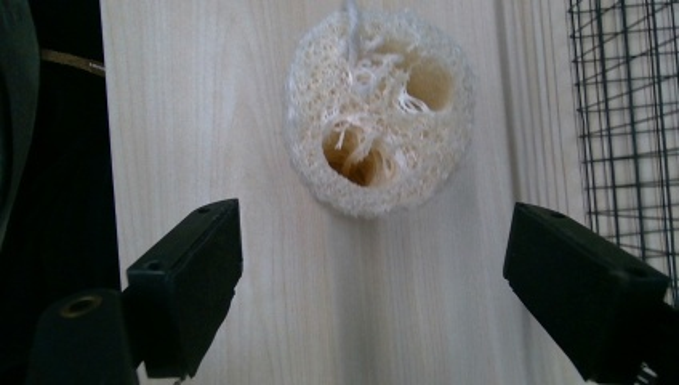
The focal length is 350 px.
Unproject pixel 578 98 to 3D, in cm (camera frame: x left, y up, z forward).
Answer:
(-12.7, 4.9, 18.3)

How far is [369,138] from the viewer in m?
0.10

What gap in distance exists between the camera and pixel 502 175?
0.596ft

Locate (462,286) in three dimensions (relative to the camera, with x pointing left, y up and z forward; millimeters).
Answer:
(-64, -49, 180)

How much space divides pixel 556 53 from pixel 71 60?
1.152 ft

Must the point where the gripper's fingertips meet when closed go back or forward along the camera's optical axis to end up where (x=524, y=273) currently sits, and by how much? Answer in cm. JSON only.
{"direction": "back", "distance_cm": 2.3}

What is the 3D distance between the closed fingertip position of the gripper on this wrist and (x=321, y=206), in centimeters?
7.0

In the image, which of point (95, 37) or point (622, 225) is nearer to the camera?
point (622, 225)

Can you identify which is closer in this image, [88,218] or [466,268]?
[466,268]

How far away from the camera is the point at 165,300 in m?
0.06

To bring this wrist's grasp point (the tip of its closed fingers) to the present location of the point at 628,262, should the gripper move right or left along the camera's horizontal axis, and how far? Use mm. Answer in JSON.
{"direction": "right", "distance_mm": 47}

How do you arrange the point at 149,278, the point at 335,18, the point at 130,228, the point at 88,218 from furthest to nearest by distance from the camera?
the point at 88,218
the point at 130,228
the point at 335,18
the point at 149,278

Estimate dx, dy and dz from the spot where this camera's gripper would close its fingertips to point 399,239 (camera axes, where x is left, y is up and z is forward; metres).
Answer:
(-0.023, -0.018, 0.068)

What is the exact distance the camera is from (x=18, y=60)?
26.1cm

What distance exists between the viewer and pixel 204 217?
8.6cm

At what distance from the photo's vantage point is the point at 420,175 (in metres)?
0.10

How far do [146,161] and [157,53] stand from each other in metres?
0.06

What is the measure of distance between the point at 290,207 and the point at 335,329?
67mm

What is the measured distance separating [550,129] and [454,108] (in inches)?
4.33

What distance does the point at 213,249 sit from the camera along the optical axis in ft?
0.27

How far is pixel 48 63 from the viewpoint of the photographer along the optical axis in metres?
0.27

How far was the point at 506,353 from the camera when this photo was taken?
180 millimetres

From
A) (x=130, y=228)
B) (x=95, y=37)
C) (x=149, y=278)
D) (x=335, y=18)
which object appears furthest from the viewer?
(x=95, y=37)

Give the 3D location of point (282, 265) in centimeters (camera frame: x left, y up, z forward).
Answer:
(2.9, -3.8, 17.9)

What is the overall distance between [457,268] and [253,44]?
0.16 metres

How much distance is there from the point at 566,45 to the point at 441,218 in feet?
0.37

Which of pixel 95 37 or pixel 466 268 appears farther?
pixel 95 37
